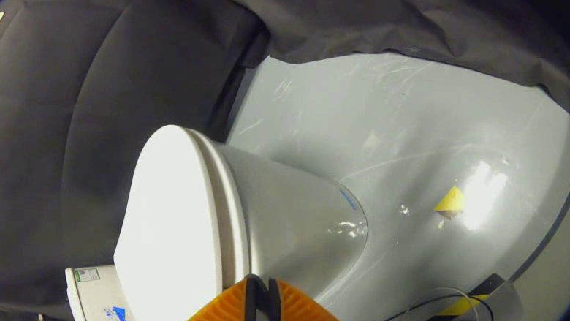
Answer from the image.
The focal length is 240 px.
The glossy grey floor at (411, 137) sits 508 mm from the camera.
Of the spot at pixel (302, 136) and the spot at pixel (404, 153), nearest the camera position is the spot at pixel (404, 153).
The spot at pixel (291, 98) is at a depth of 819 mm.
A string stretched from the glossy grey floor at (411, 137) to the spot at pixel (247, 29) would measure 765 mm.
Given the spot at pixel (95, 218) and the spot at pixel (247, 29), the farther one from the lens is the spot at pixel (247, 29).
